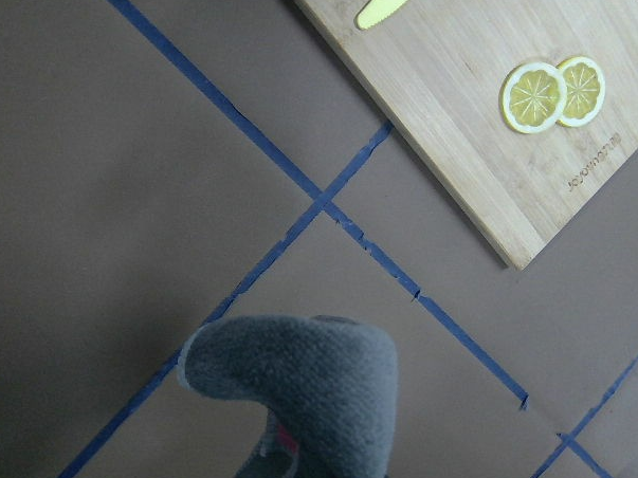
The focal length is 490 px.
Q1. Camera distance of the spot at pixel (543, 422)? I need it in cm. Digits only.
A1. 52.1

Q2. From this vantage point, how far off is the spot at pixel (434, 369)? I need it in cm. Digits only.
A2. 46.8

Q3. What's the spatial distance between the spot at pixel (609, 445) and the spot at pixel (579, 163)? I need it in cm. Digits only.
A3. 34.0

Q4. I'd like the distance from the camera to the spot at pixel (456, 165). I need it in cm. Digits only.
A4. 41.4

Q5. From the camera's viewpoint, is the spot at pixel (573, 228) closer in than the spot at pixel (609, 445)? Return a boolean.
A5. True

